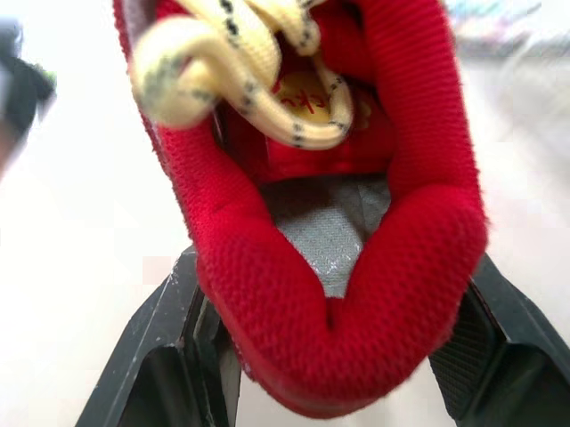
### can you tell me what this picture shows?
a red fabric shoe with yellow, dark-flecked laces and a grey insole is between two black gripper fingers, over a pale, washed-out surface.

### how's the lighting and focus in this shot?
very bright, overexposed background, blurry in places

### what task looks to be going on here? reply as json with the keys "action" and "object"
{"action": "holding or moving with the gripper", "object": "red shoe"}

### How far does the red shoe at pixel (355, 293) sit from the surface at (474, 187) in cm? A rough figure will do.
3 cm

